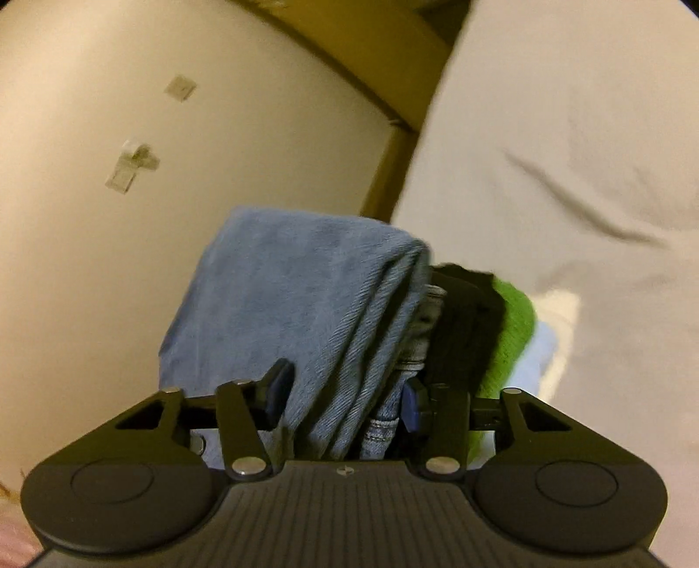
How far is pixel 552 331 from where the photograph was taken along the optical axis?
28.2cm

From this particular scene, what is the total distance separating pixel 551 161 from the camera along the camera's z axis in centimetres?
32.4

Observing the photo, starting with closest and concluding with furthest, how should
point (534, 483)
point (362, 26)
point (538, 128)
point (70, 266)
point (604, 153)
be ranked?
1. point (534, 483)
2. point (604, 153)
3. point (538, 128)
4. point (70, 266)
5. point (362, 26)

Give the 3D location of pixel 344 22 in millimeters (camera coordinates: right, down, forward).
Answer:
(6, -1367, 1203)

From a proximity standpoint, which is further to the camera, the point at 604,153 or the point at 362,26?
the point at 362,26

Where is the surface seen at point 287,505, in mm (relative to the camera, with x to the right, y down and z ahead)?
(-10, 35, 48)

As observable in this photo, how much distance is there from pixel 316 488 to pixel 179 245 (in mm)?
1203

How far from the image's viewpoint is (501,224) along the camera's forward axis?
37.0 centimetres

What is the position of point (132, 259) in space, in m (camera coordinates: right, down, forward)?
(-0.739, -0.140, 0.979)

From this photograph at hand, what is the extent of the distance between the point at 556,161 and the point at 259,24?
1479 mm

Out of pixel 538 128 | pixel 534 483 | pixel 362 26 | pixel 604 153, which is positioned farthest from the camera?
pixel 362 26

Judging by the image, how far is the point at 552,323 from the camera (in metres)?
0.288

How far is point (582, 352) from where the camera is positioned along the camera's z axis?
0.843 ft

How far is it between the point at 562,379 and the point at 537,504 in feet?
0.943

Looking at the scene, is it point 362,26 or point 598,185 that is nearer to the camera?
point 598,185

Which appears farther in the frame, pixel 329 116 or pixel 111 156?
pixel 329 116

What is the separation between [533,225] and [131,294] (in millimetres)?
1171

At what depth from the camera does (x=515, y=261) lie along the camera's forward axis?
344 millimetres

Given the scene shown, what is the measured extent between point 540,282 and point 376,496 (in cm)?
33.9

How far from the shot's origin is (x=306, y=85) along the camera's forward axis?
50.49 inches

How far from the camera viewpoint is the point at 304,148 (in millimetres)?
1329

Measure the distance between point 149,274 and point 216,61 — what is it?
35.68 inches

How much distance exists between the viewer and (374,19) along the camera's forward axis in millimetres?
1296
